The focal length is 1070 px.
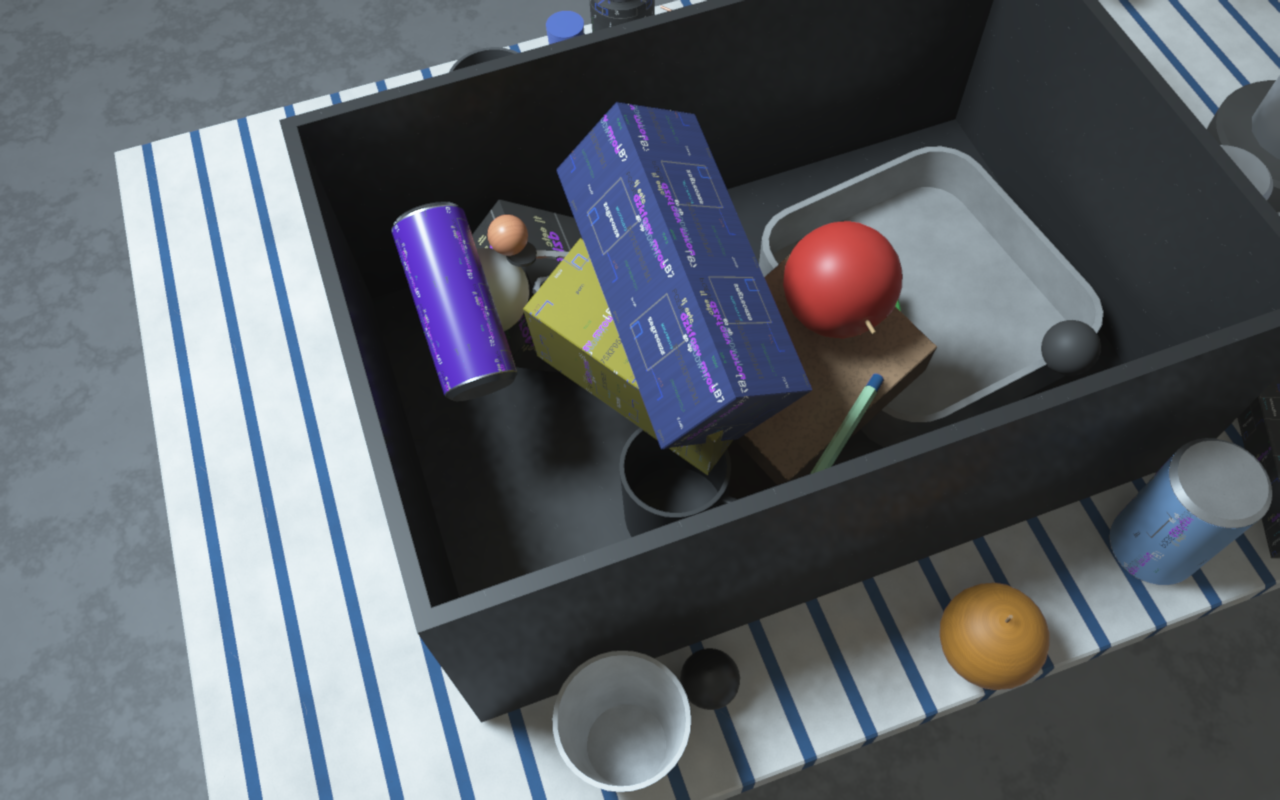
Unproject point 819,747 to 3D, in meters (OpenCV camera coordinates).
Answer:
(0.127, 0.246, 0.759)

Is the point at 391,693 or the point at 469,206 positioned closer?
the point at 391,693

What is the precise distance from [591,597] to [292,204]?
57.0 cm

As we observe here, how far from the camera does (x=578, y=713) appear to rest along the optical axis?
0.734 metres

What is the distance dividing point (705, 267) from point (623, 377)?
0.291 feet

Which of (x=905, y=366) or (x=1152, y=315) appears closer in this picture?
(x=905, y=366)

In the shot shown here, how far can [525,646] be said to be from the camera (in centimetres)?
66.5

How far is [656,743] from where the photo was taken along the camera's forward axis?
75.9 cm

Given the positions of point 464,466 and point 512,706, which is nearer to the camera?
point 512,706

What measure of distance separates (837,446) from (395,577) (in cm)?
35.4

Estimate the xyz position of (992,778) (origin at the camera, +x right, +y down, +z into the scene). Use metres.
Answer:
(0.434, 0.466, 1.321)

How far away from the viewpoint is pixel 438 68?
1093mm

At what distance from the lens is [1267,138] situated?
0.958 metres

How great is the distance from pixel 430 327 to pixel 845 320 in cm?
28.4

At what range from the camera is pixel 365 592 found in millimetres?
824

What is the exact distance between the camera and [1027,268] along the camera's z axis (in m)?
0.936

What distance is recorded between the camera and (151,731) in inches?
54.23
